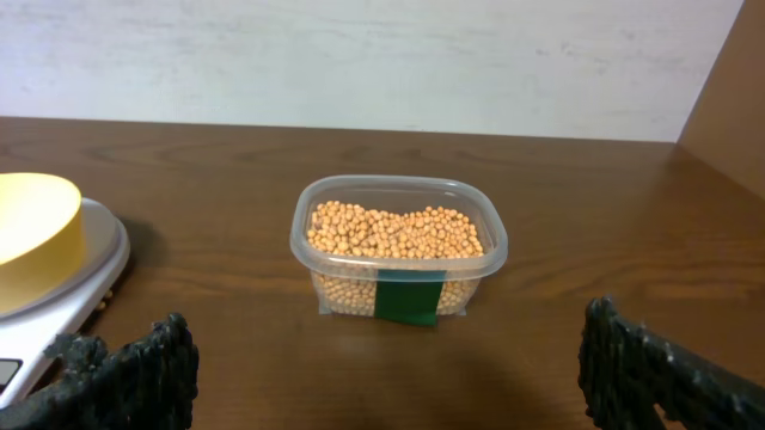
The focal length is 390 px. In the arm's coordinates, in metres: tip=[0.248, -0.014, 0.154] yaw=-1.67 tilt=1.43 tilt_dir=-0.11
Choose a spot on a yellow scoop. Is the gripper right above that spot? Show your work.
Yellow scoop: pixel (41, 198)
Going straight down, the gripper lands: below the image
Offset right in the image: about -0.252 m
Offset up in the image: about 0.185 m
Image right, in the arm's axes = (cos(yaw), sin(yaw)) = (cos(-1.67), sin(-1.67)) = (-0.099, -0.995)
Image up, in the arm's axes = (-sin(yaw), cos(yaw)) = (0.995, -0.099)
Move = offset right * image right + offset up * image up = -0.252 * (-0.099, -0.995) + 0.185 * (0.995, -0.099) = (0.209, 0.232) m
New position = tip + move = (0.248, -0.014) + (0.209, 0.232) = (0.457, 0.218) m
Distance to move = sqrt(0.209^2 + 0.232^2) = 0.312 m
Lined up (within 0.02 m)? 0.312 >= 0.02, so no
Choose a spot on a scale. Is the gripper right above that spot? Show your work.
Scale: pixel (54, 315)
Going straight down, the gripper lands: below the image
Offset right in the image: about -0.218 m
Offset up in the image: about 0.122 m
Image right, in the arm's axes = (cos(yaw), sin(yaw)) = (cos(-1.67), sin(-1.67)) = (-0.099, -0.995)
Image up, in the arm's axes = (-sin(yaw), cos(yaw)) = (0.995, -0.099)
Move = offset right * image right + offset up * image up = -0.218 * (-0.099, -0.995) + 0.122 * (0.995, -0.099) = (0.143, 0.205) m
New position = tip + move = (0.248, -0.014) + (0.143, 0.205) = (0.391, 0.191) m
Distance to move = sqrt(0.143^2 + 0.205^2) = 0.250 m
Lined up (within 0.02 m)? 0.250 >= 0.02, so no
